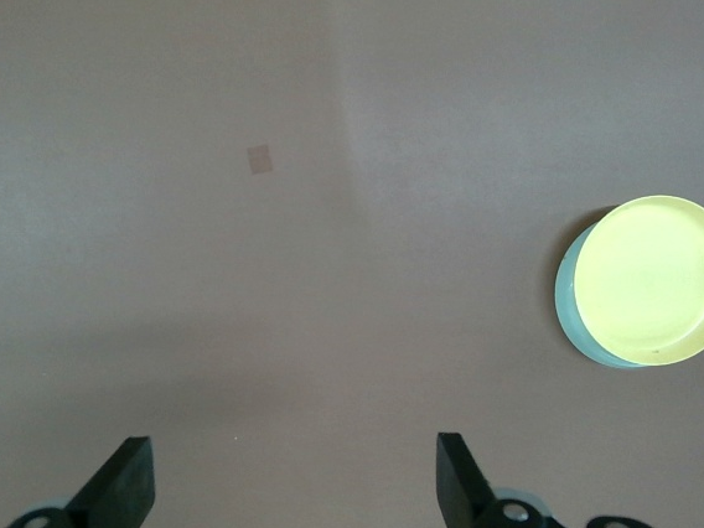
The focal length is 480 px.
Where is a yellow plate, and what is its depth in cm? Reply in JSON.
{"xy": [647, 274], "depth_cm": 53.5}
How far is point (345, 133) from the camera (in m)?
0.531
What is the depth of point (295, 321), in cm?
54.2
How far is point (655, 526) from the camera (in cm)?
56.6
